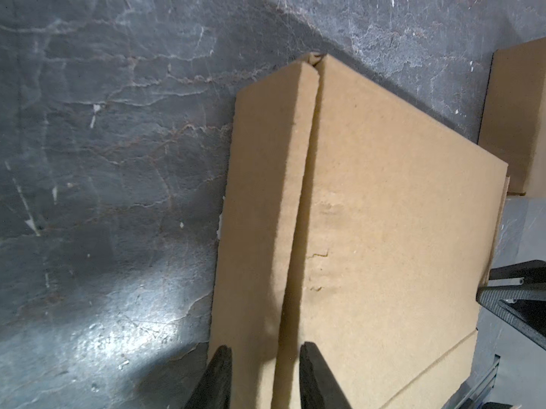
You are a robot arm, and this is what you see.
How much space is there between your fingertips and the box at pixel (531, 103), in cm? Return JSON.
Answer: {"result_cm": 39}
